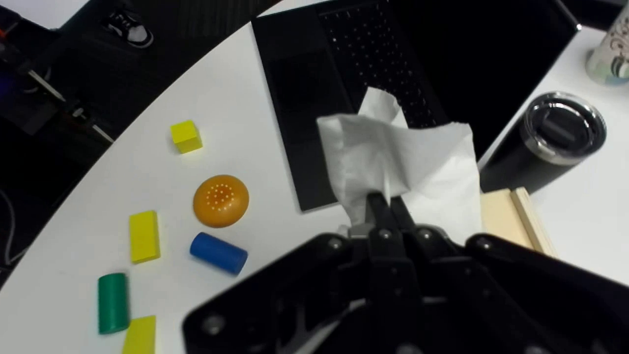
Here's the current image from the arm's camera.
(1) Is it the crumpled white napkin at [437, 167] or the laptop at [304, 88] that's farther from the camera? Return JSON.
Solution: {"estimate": "laptop"}
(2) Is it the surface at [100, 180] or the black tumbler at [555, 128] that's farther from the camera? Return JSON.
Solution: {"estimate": "surface at [100, 180]"}
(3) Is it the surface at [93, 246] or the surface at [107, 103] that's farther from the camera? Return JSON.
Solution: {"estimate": "surface at [107, 103]"}
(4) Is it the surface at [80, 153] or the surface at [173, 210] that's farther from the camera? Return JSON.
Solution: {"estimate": "surface at [80, 153]"}
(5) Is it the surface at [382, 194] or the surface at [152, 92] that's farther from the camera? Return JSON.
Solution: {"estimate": "surface at [152, 92]"}
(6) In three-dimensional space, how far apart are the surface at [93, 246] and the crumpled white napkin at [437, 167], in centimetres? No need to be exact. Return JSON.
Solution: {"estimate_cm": 46}
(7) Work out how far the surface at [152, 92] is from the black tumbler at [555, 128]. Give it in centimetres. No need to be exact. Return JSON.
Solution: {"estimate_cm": 145}
